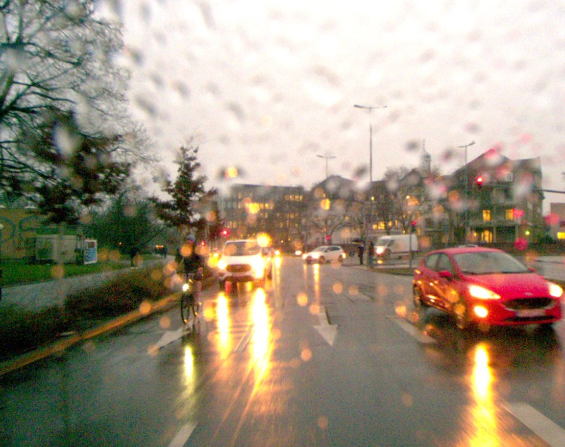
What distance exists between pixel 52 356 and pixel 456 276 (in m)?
7.04

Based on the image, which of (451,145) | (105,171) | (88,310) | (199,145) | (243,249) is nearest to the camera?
(451,145)

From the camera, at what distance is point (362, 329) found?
8.98 metres

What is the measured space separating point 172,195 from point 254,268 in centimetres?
555

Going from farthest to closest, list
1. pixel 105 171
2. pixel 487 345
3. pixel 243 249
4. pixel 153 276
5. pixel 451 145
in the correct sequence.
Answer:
pixel 243 249, pixel 153 276, pixel 105 171, pixel 487 345, pixel 451 145

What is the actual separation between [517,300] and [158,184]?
17.6 metres

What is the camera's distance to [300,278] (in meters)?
23.6

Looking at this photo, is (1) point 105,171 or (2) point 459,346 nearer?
(2) point 459,346

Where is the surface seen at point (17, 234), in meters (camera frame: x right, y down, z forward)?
(-28.90, 1.30, 53.72)

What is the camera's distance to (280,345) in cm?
803

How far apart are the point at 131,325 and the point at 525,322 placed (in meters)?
8.42

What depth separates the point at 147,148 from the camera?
24568mm

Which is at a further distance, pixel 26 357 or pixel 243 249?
pixel 243 249

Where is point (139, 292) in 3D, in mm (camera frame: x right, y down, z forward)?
(-4071, 2014, 13709)

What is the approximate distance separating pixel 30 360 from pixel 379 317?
22.4ft

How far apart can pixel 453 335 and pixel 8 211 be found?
56.1m

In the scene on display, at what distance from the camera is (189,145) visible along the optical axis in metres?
22.0

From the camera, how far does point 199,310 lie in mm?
10652

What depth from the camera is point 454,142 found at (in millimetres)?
6241

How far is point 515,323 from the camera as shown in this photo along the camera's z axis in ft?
23.1

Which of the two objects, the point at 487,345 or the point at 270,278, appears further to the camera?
the point at 270,278

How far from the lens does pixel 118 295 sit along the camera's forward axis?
39.2 feet

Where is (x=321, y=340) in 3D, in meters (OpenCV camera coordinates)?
(0.73, 2.09, 8.15)
